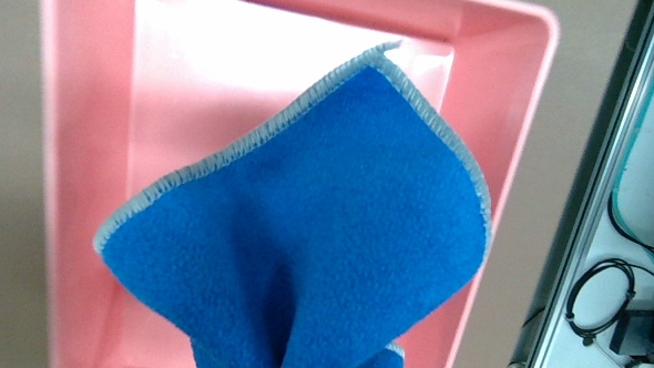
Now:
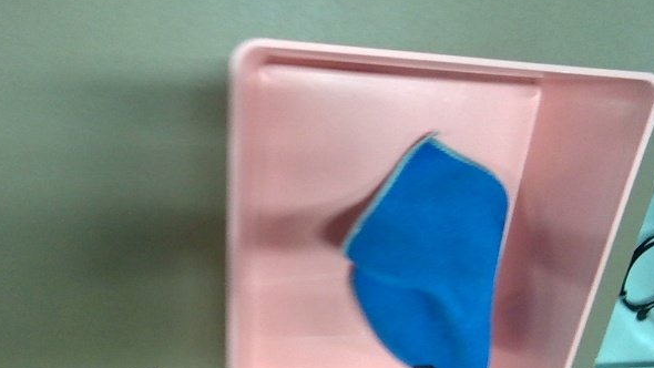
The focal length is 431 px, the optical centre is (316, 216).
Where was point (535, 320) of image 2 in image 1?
hidden
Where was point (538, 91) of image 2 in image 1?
[451, 50]
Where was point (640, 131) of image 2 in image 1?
[535, 78]
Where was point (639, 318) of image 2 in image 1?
[585, 343]
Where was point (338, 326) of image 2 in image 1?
hidden
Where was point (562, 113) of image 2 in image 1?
[471, 71]
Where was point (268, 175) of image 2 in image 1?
[145, 113]
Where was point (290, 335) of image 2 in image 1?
hidden
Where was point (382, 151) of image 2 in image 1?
[276, 99]
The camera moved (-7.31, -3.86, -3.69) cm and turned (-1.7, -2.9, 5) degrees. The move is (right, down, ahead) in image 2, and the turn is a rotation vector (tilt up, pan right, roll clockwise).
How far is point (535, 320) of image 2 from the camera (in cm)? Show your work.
Same point in image 1: hidden, so can't triangulate
Depth ~ 34.3 cm
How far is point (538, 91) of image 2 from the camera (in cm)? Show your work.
Same point in image 1: (451, 50)
Lens distortion: small
Corrected for the turn = (451, 50) rotated by (1.7, 2.9, -5) degrees = (461, 20)
Shift in x = 461 - 538 = -77 px
Pixels from centre = 461 - 316 = 145 px
Depth = (focal length * move right - pixels from centre * move ahead) / shift = (431 * (-7.31) - 145 * (-3.69)) / (-77) = (-3150.61 - (-535.05)) / (-77) = -2615.56 / (-77) = 34.0 cm
